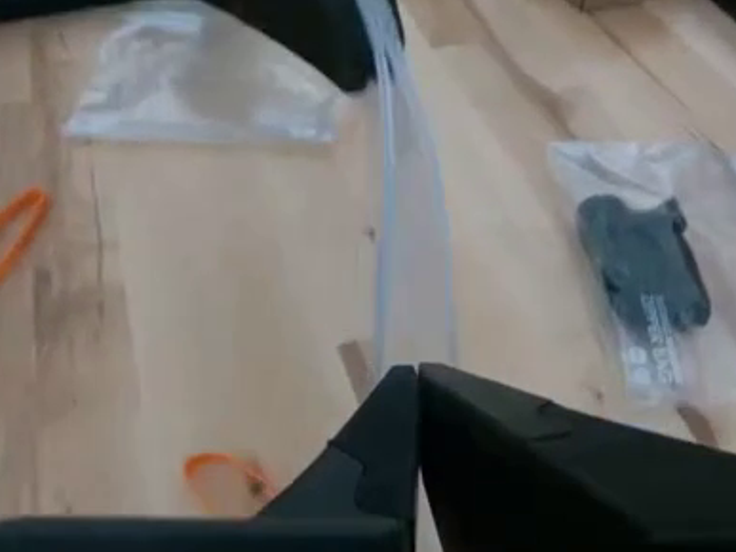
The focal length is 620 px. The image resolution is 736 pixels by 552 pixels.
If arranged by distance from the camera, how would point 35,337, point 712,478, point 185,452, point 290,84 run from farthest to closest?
point 290,84, point 35,337, point 185,452, point 712,478

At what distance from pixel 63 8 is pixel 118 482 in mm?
362

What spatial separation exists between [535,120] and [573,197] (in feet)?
0.217

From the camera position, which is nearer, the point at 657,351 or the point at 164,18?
the point at 657,351

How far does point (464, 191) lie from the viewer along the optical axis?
1.141 ft

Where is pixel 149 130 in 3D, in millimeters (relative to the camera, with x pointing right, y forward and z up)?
(-133, 371, 88)

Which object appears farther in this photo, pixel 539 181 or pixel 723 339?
pixel 539 181

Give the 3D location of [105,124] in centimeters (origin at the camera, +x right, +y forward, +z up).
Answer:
(-16.1, 37.3, 9.3)

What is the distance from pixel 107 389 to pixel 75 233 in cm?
9.8

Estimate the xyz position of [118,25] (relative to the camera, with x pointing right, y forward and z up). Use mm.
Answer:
(-178, 435, 179)

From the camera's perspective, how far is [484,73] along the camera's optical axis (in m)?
0.413

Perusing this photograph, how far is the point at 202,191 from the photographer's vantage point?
13.50 inches

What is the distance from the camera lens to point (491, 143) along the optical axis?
0.372 m

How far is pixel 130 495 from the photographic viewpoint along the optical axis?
24.3cm

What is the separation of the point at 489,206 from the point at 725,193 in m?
0.136

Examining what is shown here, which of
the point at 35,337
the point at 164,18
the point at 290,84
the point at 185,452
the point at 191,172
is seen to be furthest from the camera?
the point at 164,18

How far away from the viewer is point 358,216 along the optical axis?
1.100ft

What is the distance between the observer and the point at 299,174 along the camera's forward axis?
35.3 centimetres

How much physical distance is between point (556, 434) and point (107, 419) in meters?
0.241

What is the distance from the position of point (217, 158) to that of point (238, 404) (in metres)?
0.157

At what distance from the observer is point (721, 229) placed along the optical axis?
335 mm

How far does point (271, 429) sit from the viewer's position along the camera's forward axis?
0.261 metres

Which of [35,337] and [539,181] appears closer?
[35,337]
